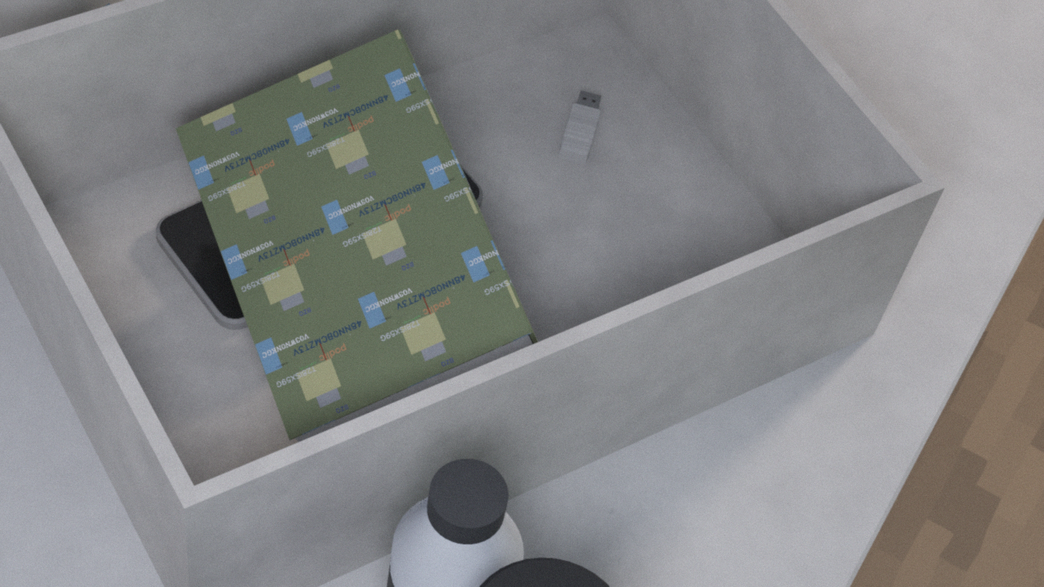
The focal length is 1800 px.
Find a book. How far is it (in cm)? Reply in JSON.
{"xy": [352, 238], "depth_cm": 82.6}
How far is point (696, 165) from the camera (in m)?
0.98
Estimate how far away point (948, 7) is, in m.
1.09
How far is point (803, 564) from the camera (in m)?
0.85
